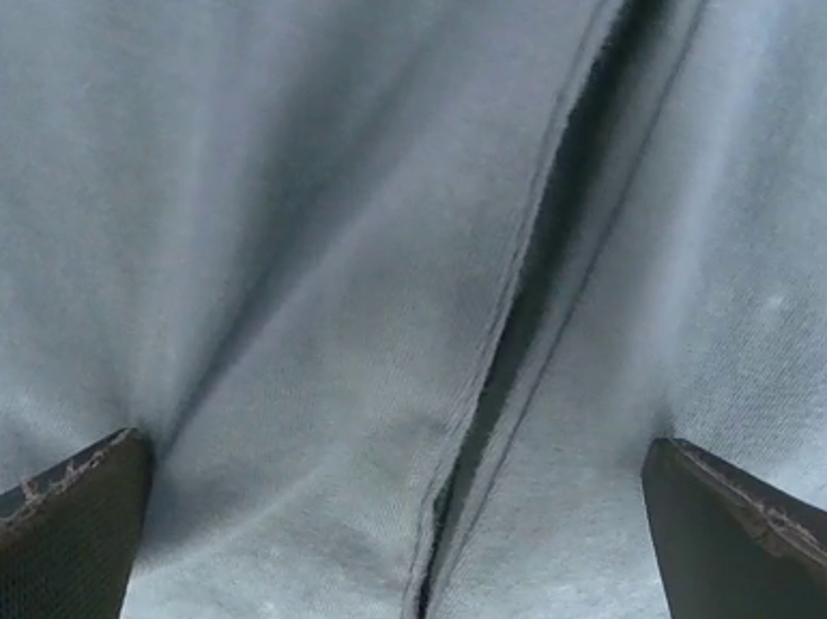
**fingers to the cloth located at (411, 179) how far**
5.1 centimetres, roughly.

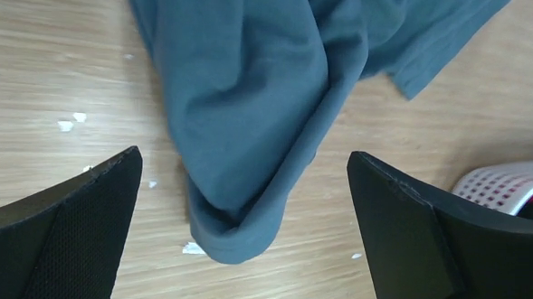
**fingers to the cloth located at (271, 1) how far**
11.5 centimetres, roughly.

